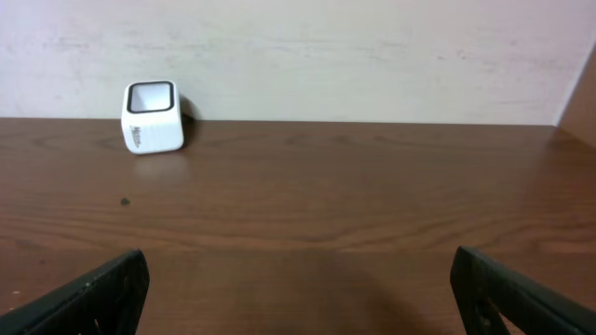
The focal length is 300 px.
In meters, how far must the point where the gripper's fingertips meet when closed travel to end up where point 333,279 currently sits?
0.208

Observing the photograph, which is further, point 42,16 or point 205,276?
point 42,16

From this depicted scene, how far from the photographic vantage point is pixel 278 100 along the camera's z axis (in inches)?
23.14

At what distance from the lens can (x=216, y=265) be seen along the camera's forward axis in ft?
0.980

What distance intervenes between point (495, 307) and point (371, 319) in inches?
7.80

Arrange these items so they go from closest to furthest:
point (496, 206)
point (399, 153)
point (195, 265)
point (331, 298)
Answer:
point (331, 298), point (195, 265), point (496, 206), point (399, 153)

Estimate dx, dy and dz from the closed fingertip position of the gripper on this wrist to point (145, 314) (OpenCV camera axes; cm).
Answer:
(-12.6, 9.0, 15.9)

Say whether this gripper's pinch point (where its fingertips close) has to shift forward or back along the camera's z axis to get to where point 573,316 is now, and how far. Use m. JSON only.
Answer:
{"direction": "back", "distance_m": 0.038}

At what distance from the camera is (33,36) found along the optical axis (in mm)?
530

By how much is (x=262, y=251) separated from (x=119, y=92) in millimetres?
467

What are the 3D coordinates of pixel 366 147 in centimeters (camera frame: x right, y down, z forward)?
(12.2, -3.2, 51.8)

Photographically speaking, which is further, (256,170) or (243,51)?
(243,51)

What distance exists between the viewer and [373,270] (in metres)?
0.296

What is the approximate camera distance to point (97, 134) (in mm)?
549

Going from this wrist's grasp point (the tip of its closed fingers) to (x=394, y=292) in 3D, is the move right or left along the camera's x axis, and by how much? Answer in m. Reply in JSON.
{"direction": "right", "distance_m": 0.091}

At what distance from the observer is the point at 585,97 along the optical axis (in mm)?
552

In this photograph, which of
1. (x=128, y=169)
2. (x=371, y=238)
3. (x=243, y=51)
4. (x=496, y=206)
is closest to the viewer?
(x=371, y=238)

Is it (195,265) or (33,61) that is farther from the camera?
(33,61)

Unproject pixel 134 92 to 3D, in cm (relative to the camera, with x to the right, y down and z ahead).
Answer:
(-26.7, -12.3, 50.0)

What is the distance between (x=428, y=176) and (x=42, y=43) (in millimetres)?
695

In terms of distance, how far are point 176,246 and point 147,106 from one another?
27.7 cm

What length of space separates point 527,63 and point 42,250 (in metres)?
0.780

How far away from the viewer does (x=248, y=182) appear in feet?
1.388

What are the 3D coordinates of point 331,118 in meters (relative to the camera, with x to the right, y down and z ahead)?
(0.074, -0.095, 0.606)

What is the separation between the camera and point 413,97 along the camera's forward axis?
582 mm

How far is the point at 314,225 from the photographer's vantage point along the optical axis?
1.151 ft

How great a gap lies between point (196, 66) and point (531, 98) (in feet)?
2.112
